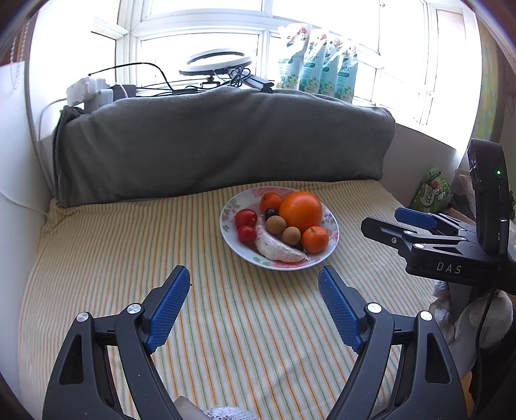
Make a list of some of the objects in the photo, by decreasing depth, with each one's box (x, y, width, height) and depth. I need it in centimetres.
teal plastic pouch: [318, 37, 25, 60]; 45.0 cm
white ring light: [179, 48, 74, 27]; 43.7 cm
teal plastic pouch: [334, 47, 24, 56]; 43.2 cm
teal plastic pouch: [299, 29, 28, 64]; 40.5 cm
white floral plate: [220, 187, 119, 84]; 33.8 cm
red tomato: [234, 208, 23, 20]; 27.9 cm
gray cloth: [54, 87, 341, 120]; 27.7 cm
large orange fruit: [278, 191, 44, 42]; 26.9 cm
red tomato: [237, 225, 19, 19]; 26.1 cm
brown round fruit: [265, 215, 21, 20]; 26.1 cm
brown round fruit: [282, 226, 19, 20]; 25.0 cm
brown round fruit: [302, 226, 27, 28]; 24.4 cm
white curved food piece: [255, 215, 52, 48]; 24.2 cm

